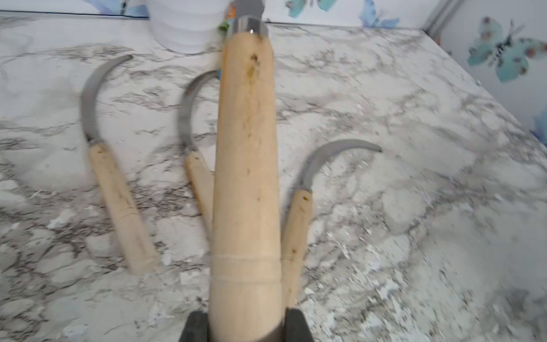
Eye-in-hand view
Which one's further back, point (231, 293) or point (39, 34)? point (39, 34)
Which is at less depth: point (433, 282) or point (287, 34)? point (433, 282)
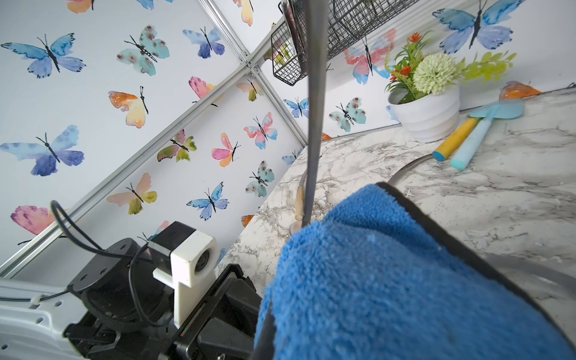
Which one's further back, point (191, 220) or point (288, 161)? point (288, 161)
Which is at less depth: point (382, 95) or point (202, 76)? point (382, 95)
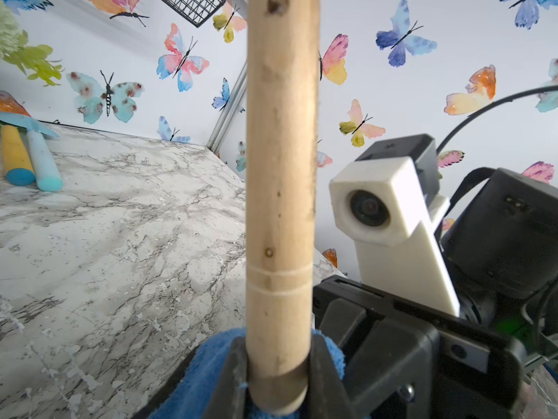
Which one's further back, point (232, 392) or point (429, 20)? point (429, 20)
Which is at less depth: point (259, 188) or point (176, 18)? point (259, 188)
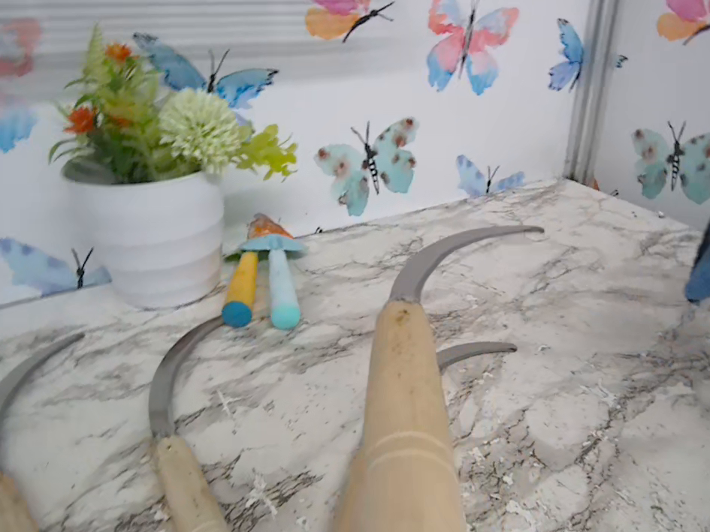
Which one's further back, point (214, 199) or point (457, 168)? point (457, 168)
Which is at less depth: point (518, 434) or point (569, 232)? point (518, 434)
